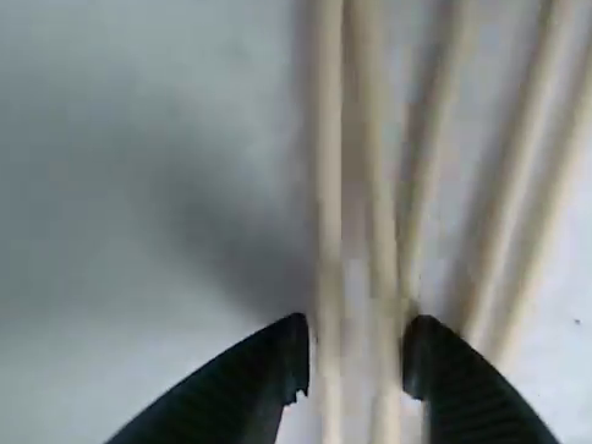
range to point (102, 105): 11.5 centimetres
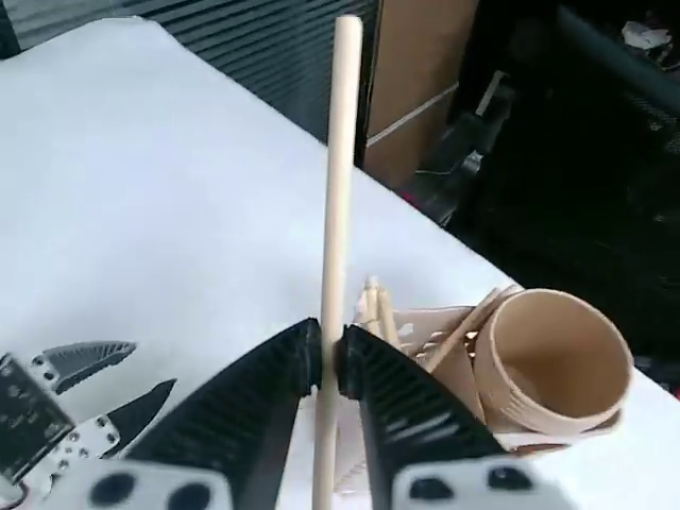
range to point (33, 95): 52.4 centimetres
